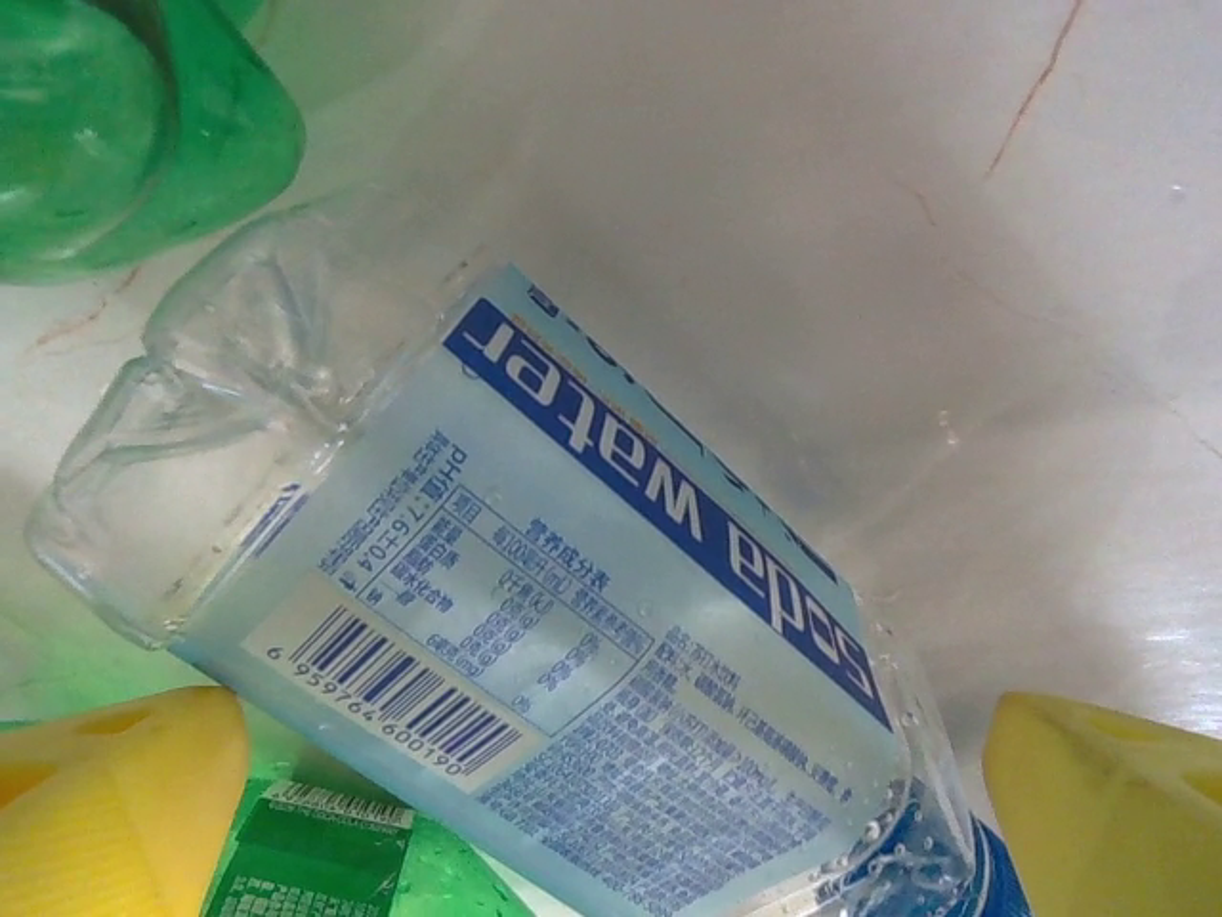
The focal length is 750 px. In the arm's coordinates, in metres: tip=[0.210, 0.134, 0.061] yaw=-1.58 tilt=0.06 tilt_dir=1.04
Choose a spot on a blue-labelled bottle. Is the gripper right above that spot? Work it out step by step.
Blue-labelled bottle: at (371, 488)
Spot straight below the gripper: (618, 726)
Gap right in the picture ≈ -0.025 m
Gap up in the picture ≈ 0.035 m
Picture right, in the arm's axes = (cos(yaw), sin(yaw)) = (cos(-1.58), sin(-1.58)) = (-0.009, -1.000)
Picture up, in the arm's axes = (-sin(yaw), cos(yaw)) = (1.000, -0.009)
Move = gap right · picture right + gap up · picture up = -0.025 · (-0.009, -1.000) + 0.035 · (1.000, -0.009) = (0.035, 0.025) m
Goal = tip + move = (0.210, 0.134) + (0.035, 0.025) = (0.245, 0.159) m
Length of the move = √(0.035² + 0.025²) = 0.043 m
Lined up (within 0.02 m)? 0.043 ≥ 0.02, so no
